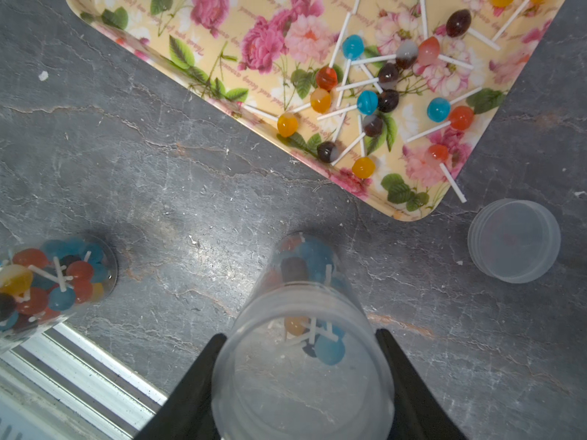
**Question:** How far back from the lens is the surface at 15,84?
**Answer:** Approx. 7.5 inches

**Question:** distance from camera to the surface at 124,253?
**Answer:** Approx. 7.9 inches

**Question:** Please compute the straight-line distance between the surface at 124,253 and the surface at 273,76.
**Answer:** Approx. 6.8 inches

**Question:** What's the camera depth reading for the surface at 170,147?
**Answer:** Approx. 7.5 inches

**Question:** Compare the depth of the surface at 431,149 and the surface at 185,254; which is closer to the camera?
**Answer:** The surface at 431,149

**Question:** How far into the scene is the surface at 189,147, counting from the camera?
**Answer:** Approx. 7.4 inches

